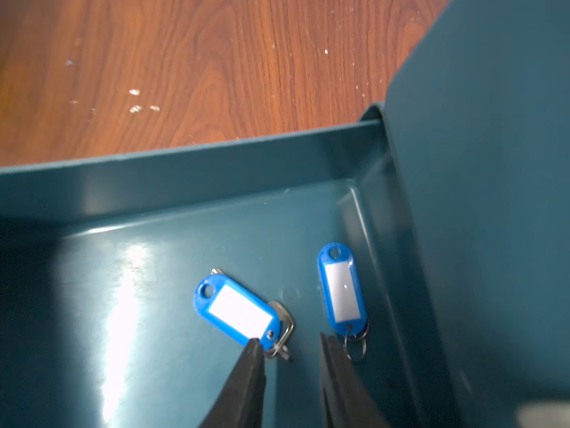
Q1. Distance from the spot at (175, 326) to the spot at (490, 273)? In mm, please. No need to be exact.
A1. 127 millimetres

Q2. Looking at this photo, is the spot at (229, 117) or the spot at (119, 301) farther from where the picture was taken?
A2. the spot at (229, 117)

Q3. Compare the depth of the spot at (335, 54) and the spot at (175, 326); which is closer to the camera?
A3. the spot at (175, 326)

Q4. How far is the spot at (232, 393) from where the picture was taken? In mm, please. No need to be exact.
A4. 69 millimetres

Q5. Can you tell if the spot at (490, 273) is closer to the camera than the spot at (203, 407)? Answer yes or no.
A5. yes

